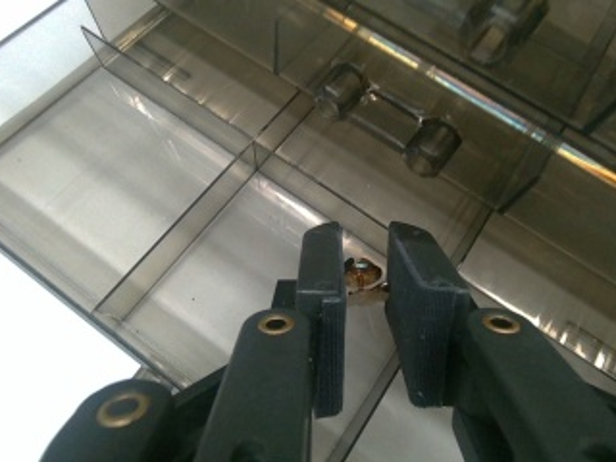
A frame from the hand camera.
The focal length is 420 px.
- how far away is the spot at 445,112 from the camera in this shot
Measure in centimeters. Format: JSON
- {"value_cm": 9.0}
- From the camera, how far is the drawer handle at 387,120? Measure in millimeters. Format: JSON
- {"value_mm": 99}
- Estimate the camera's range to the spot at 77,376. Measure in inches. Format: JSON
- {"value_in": 4.6}
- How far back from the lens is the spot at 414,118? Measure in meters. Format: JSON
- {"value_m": 0.095}
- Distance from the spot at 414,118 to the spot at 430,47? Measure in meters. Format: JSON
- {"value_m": 0.019}
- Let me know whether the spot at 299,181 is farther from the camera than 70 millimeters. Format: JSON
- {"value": true}
